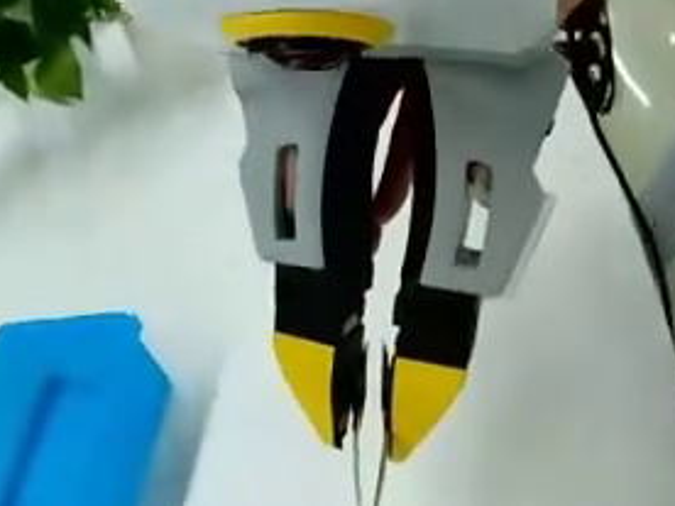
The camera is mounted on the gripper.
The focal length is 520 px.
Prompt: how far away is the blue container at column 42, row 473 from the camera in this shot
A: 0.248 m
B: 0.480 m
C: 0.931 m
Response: A

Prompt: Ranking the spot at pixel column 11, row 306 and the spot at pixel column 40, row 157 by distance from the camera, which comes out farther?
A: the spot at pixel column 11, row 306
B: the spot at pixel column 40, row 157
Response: B

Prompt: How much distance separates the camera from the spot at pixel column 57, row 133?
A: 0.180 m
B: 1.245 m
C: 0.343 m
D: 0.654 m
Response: D

